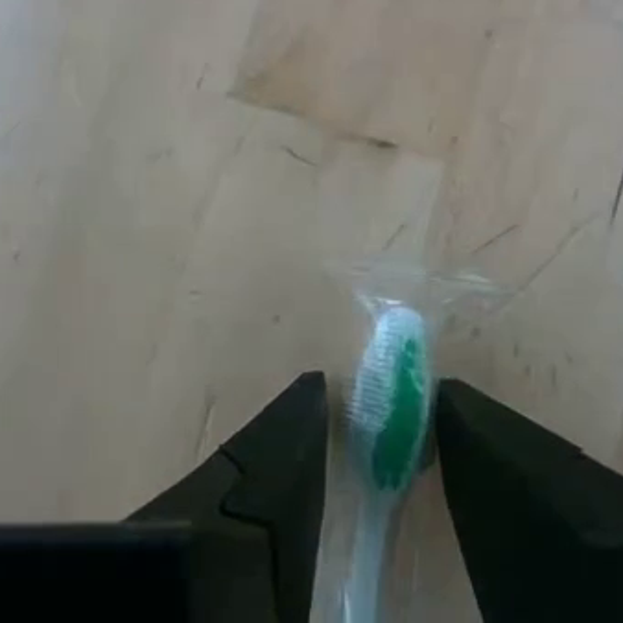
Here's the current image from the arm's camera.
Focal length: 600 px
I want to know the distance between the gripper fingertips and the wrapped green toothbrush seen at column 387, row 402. 0.2 in
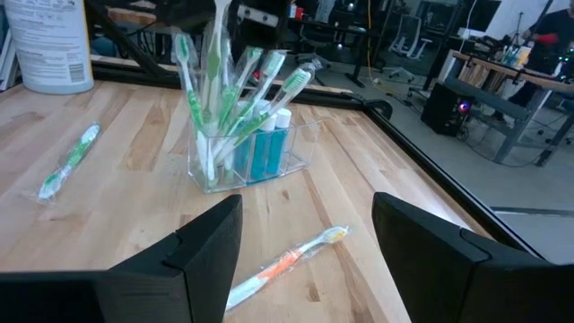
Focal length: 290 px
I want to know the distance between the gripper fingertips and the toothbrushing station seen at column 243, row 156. 10.8 in
